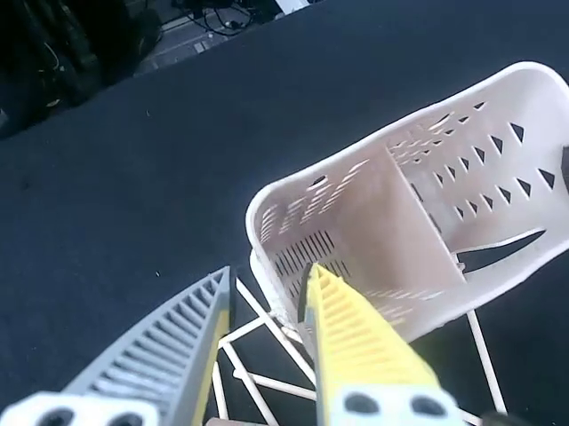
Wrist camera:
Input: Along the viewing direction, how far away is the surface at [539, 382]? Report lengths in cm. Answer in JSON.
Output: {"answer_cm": 28.2}
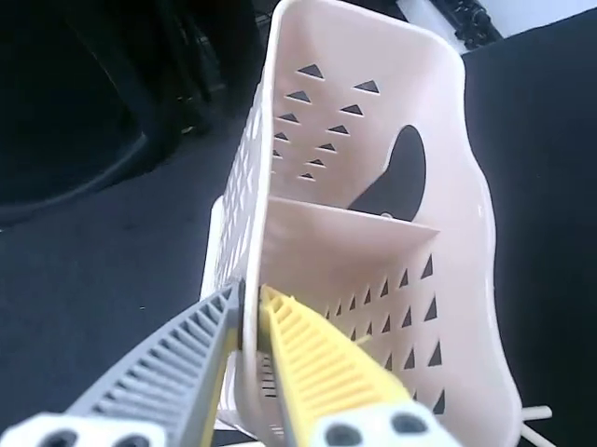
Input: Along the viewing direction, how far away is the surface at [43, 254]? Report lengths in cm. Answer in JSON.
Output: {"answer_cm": 32.8}
